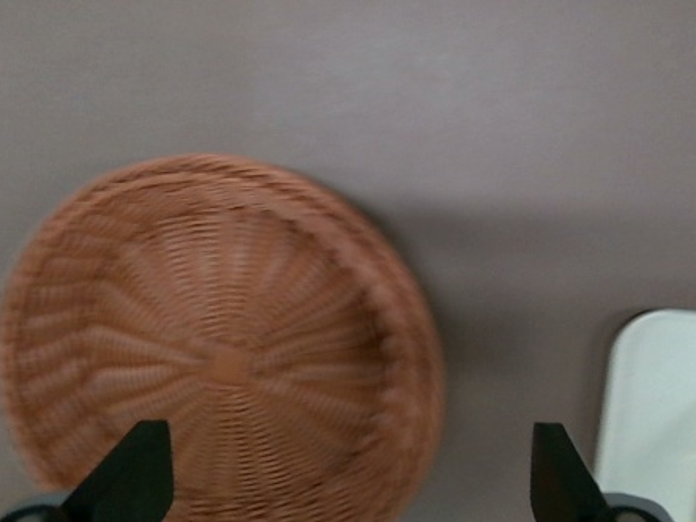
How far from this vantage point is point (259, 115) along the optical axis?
16.49 inches

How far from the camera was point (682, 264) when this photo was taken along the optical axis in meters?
0.40

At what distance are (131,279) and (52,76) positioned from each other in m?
0.15

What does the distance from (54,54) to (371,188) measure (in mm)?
237

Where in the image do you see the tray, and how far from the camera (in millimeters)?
(651,387), 414 millimeters

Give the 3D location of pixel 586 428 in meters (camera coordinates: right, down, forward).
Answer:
(0.171, 0.120, 0.429)

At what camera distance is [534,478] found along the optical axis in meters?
0.14

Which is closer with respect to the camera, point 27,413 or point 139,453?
point 139,453

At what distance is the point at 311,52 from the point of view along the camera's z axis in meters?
0.41

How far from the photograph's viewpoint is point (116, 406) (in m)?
0.46

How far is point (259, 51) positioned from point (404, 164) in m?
0.12

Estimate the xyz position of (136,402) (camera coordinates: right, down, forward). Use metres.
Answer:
(-0.152, 0.102, 0.461)

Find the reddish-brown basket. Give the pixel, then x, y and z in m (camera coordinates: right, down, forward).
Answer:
(217, 360), at (-0.091, 0.070, 0.445)

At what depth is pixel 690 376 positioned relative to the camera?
0.41m

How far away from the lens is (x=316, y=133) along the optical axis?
1.363 ft

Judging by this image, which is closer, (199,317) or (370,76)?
(370,76)

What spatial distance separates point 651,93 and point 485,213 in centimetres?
13.3

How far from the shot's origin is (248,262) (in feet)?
1.40
